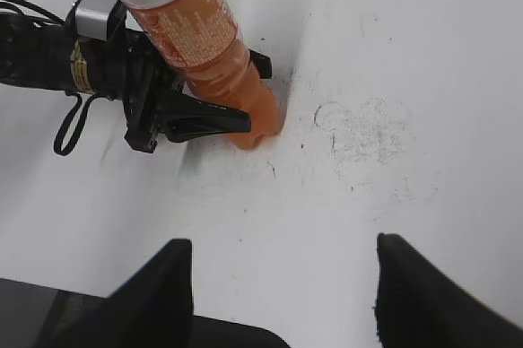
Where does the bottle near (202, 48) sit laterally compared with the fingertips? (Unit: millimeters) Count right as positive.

-49

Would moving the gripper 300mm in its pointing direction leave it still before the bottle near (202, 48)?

Nope.

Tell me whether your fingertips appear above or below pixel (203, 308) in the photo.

Above.

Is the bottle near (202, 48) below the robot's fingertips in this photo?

Nope.

